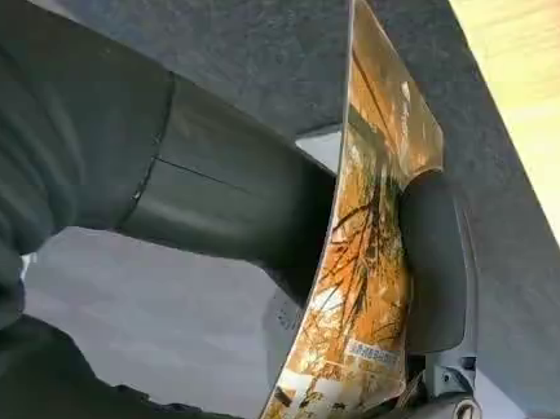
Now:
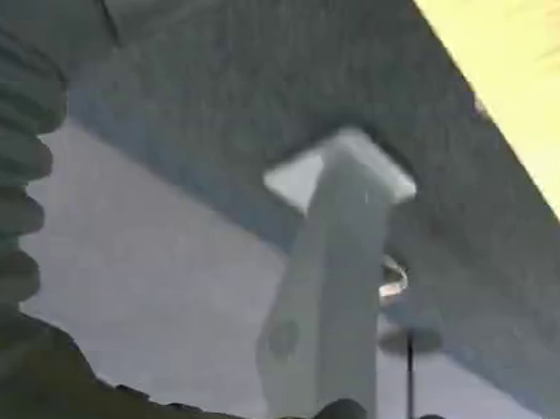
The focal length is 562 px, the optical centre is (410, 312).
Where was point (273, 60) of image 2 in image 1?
[330, 36]
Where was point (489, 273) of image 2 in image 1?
[492, 266]
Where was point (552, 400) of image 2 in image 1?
[525, 387]
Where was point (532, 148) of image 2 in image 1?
out of view
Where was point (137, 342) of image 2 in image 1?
[135, 262]
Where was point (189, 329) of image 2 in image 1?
[189, 260]
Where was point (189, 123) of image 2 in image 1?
[233, 77]
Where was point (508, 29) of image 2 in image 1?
out of view
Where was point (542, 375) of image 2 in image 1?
[520, 363]
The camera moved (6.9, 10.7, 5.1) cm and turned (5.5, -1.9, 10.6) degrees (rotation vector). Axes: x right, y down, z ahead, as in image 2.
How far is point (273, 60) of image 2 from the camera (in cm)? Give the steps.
Same point in image 1: (330, 36)
Lens distortion: small
Without the rotation = (330, 36) rotated by (-5.5, 1.9, -10.6) degrees = (309, 118)
Disparity in y = 118 - 60 = 58 px
Pixels from centre = 118 - 312 = -194 px
Depth = (focal length * move down - pixels from centre * move ahead) / disparity = (562 * 10.7 - (-194) * 5.1) / 58 = (6013.4 - (-989.4)) / 58 = 7002.8 / 58 = 120.7 cm
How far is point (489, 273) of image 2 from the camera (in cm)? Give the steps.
Same point in image 1: (492, 266)
Lens distortion: small
Without the rotation = (492, 266) rotated by (-5.5, 1.9, -10.6) degrees = (506, 304)
Disparity in y = 304 - 273 = 31 px
Pixels from centre = 304 - 312 = -8 px
Depth = (focal length * move down - pixels from centre * move ahead) / disparity = (562 * 10.7 - (-8) * 5.1) / 31 = (6013.4 - (-40.8)) / 31 = 6054.2 / 31 = 195.3 cm
